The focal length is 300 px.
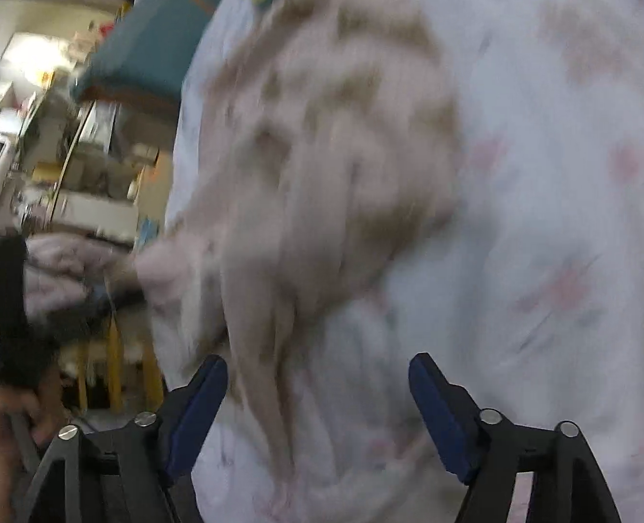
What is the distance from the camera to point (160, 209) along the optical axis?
185.0cm

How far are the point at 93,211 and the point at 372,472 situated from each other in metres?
2.546

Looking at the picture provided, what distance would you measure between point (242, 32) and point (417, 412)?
1.655ft

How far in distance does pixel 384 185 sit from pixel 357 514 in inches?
7.24

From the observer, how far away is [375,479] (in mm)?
126

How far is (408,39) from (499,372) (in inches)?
8.07

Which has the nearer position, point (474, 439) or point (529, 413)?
point (474, 439)

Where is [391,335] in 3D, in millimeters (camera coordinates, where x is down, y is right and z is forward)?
(36, 34, 140)

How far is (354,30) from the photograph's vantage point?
7.41 inches

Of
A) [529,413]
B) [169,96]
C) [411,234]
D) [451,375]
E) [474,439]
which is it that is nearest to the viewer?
[474,439]

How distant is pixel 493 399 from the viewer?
0.332 ft

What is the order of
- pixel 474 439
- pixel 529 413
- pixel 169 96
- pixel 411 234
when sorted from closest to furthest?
pixel 474 439 < pixel 529 413 < pixel 411 234 < pixel 169 96

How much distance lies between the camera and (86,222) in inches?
68.47

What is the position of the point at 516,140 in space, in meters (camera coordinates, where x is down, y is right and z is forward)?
(-0.058, 0.090, 0.109)

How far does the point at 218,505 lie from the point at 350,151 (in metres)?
0.301

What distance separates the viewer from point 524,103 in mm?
106

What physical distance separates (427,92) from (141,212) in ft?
8.359

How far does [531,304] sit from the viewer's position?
0.100m

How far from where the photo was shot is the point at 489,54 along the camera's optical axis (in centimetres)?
11.9

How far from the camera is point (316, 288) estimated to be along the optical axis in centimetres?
16.0

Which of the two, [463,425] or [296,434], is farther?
[296,434]

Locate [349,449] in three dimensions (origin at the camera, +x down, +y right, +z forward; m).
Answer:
(0.103, 0.016, 0.140)

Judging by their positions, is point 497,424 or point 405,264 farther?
point 405,264
